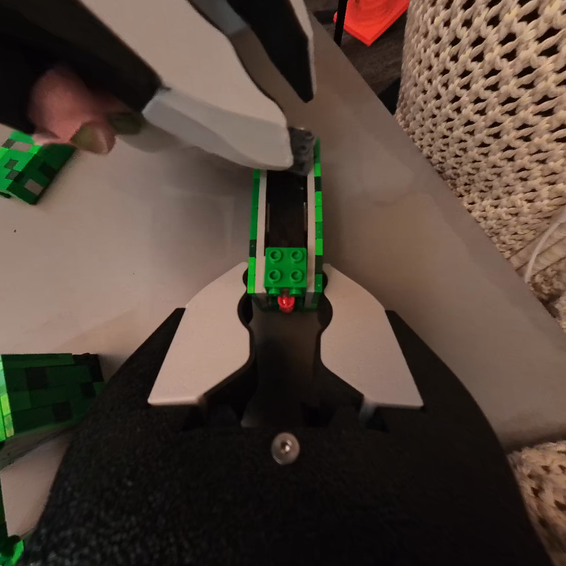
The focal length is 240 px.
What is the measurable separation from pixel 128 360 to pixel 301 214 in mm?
87

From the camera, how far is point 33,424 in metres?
0.093

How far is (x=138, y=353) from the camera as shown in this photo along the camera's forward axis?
0.074 m

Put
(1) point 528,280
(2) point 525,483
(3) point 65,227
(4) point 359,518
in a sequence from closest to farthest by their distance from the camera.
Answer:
(4) point 359,518 < (2) point 525,483 < (1) point 528,280 < (3) point 65,227

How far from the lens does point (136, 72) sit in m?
0.050

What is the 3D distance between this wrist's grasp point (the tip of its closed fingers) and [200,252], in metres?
0.059

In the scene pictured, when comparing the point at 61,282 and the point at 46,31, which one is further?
the point at 61,282

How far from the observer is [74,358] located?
0.125 m

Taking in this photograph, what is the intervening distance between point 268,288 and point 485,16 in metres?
0.154

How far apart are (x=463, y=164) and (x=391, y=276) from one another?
0.281ft

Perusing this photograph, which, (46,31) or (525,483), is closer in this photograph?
(46,31)

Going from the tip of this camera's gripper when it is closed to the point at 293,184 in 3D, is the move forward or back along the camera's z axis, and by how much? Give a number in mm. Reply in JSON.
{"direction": "back", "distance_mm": 29}

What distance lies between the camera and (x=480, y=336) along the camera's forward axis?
0.134 metres

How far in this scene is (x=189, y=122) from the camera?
6.4 cm

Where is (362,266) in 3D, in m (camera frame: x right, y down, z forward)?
(0.050, -0.010, 0.150)

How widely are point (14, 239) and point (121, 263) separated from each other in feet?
0.278

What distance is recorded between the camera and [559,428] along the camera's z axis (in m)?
0.119

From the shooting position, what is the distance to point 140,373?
0.068 meters

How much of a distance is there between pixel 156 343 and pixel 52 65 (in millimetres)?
72

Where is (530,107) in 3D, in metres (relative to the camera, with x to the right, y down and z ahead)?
(0.109, -0.077, 0.105)

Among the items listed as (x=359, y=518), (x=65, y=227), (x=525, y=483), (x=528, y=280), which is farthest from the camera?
(x=65, y=227)

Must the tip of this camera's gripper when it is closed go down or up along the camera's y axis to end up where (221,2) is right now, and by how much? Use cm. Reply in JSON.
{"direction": "up", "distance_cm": 9.1}

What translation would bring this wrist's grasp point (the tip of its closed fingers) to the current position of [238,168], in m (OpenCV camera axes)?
(-0.034, -0.077, 0.034)

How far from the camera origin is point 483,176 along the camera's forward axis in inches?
5.64

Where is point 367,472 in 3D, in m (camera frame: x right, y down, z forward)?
(0.016, 0.037, 0.046)

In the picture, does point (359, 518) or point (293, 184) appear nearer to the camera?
point (359, 518)

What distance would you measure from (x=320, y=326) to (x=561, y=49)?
0.150m
